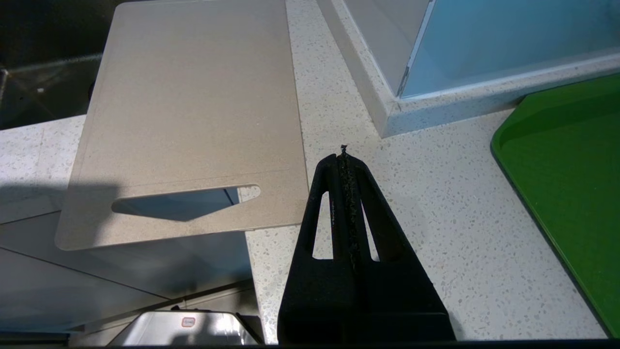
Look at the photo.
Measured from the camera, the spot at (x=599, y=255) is 11.1 in away.
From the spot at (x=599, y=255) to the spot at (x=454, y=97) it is 7.9 in.
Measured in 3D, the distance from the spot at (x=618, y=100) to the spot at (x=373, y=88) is 11.6 in.
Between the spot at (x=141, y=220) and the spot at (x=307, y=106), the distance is 8.5 in.
